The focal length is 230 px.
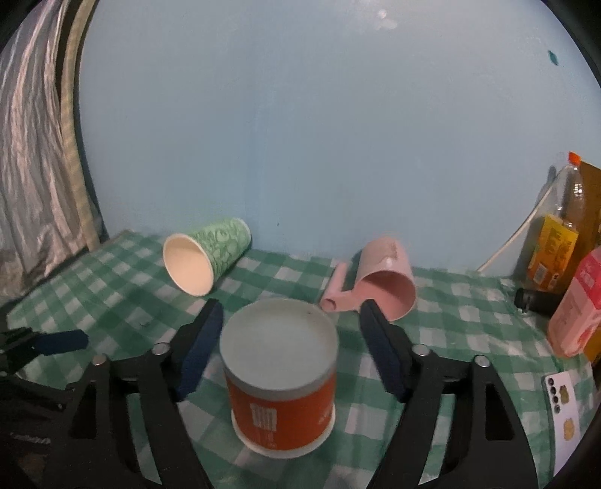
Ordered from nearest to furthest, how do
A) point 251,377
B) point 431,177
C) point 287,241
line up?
point 251,377 < point 431,177 < point 287,241

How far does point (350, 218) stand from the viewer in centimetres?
34.8

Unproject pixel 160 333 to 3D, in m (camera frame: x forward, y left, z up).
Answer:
(0.224, 0.153, -0.104)

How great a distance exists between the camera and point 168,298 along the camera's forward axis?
27.9 centimetres

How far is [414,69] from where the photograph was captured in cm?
22.0

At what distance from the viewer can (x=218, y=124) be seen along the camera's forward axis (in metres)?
0.33

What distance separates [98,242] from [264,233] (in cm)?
48.8

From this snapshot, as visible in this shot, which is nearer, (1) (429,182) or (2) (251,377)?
(2) (251,377)

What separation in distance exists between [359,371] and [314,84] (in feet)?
1.17

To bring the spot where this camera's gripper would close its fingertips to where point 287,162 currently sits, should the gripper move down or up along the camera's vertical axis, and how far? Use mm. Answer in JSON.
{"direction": "up", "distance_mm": 158}

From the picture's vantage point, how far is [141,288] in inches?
11.46

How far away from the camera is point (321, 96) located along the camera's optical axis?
27.6 cm

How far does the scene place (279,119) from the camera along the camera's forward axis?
1.001 feet

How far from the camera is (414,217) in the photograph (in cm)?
32.0

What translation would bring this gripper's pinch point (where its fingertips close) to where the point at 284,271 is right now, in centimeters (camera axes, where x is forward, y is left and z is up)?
(22.0, 1.3, -0.4)

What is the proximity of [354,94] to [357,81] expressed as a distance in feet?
0.07

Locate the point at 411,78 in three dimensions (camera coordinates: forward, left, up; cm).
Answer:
(22.9, -16.4, 22.8)

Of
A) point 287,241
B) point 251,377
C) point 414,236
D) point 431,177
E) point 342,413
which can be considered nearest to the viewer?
point 251,377

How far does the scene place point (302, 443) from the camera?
0.11 m

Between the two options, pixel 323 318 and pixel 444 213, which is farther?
pixel 444 213

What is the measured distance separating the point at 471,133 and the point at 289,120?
27.6cm

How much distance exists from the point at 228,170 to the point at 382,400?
14.92 inches

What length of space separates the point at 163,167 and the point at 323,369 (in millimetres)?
449

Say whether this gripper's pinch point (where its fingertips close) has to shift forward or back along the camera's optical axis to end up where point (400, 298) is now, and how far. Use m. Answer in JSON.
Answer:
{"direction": "forward", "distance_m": 0.125}

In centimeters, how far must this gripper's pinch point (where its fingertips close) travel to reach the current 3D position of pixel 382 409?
13.5

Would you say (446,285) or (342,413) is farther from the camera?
(446,285)

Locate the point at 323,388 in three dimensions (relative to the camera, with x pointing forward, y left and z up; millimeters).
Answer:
(93, -15, -68)
